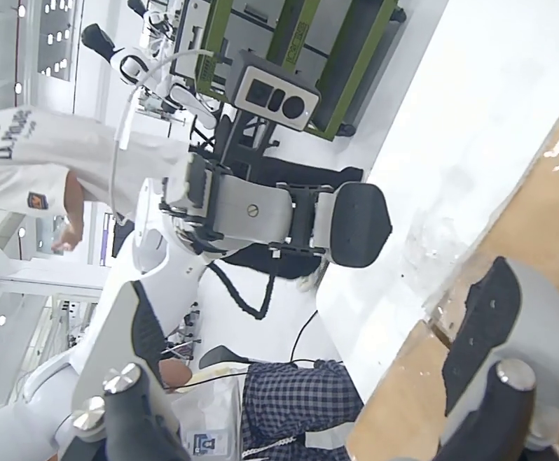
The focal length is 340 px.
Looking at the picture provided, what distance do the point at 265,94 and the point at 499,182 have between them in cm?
23.2

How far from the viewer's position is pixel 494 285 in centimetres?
8.4

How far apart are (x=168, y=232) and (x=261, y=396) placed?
0.689 meters

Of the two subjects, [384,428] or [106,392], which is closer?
[106,392]

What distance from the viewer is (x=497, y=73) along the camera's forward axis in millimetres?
320

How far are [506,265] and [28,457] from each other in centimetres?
47.1

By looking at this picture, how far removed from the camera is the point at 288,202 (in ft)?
0.794

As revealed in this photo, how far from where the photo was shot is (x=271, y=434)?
0.825 metres

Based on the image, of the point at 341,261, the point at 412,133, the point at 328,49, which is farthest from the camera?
the point at 328,49

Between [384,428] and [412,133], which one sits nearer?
[384,428]

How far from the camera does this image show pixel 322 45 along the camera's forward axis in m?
1.569

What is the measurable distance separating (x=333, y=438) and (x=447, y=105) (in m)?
0.785

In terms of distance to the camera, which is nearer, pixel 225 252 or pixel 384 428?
pixel 384 428

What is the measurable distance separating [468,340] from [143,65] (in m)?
3.050

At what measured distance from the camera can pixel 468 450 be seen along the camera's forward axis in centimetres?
5.4

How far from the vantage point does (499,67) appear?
12.54 inches

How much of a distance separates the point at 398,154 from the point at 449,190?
109 millimetres

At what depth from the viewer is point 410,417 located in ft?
0.528

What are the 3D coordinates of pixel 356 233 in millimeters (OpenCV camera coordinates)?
(49, 2, 222)

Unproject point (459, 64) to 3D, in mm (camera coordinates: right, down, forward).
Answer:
(200, -190, 367)

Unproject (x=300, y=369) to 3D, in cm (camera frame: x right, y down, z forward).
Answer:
(4.7, 37.2, 86.7)

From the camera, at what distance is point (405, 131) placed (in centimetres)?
43.8

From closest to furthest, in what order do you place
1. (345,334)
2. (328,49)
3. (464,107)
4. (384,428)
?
(384,428) < (464,107) < (345,334) < (328,49)
